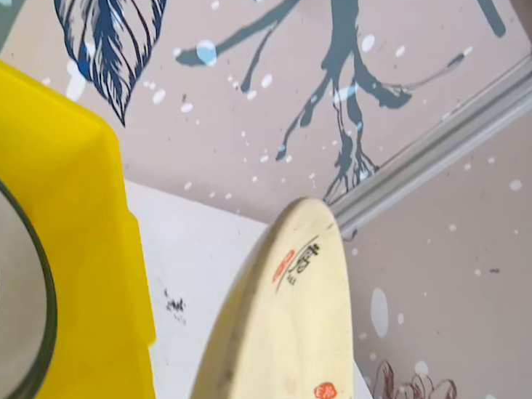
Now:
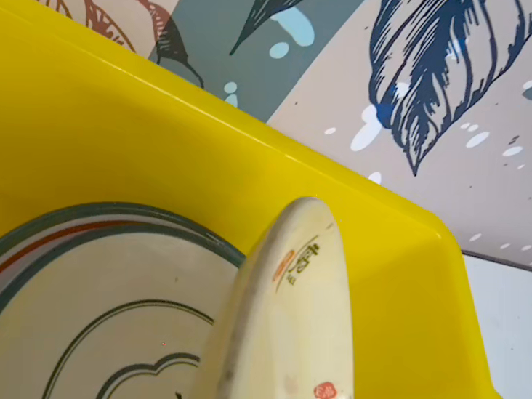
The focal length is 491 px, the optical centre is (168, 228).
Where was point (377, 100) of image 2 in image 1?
[75, 56]
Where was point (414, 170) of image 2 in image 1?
[122, 120]
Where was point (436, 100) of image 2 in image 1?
[118, 60]
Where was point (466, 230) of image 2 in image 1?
[180, 178]
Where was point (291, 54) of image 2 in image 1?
out of view
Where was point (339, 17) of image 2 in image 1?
out of view
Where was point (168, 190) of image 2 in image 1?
out of view
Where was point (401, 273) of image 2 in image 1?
[83, 159]
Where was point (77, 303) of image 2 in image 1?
out of view
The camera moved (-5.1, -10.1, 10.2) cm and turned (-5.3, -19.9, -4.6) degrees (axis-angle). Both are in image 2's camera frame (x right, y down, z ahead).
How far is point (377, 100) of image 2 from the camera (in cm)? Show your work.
In image 1: (75, 56)
Lens distortion: small, but non-square pixels can throw off triangulation
Estimated depth ~ 29.7 cm
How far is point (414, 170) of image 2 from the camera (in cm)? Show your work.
In image 1: (122, 120)
Lens distortion: small, but non-square pixels can throw off triangulation
Estimated depth ~ 36.0 cm
